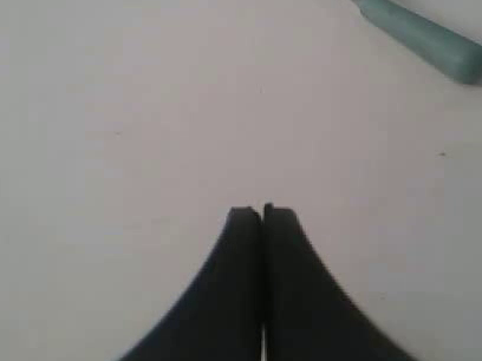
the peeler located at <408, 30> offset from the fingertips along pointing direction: 25.8 centimetres
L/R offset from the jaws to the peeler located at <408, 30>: right: 9.6 centimetres
